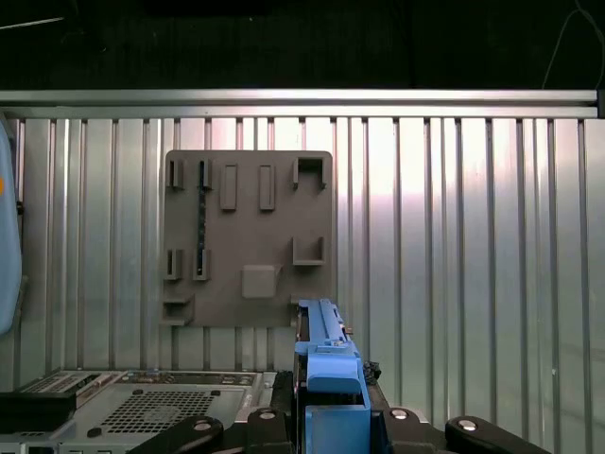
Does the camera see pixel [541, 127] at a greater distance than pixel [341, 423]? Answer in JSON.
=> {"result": true}
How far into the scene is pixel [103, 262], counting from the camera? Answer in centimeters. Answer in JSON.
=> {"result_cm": 46.4}
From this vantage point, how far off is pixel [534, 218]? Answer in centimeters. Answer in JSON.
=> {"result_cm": 47.1}
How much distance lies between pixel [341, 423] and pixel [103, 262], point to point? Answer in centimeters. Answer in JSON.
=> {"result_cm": 43.2}
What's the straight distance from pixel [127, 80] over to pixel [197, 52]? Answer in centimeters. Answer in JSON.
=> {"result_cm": 25.8}
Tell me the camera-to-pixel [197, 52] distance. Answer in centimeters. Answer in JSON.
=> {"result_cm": 128.1}
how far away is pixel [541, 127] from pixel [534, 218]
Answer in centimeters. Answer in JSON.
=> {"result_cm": 11.7}
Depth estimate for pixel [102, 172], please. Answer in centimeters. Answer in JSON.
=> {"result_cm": 46.8}
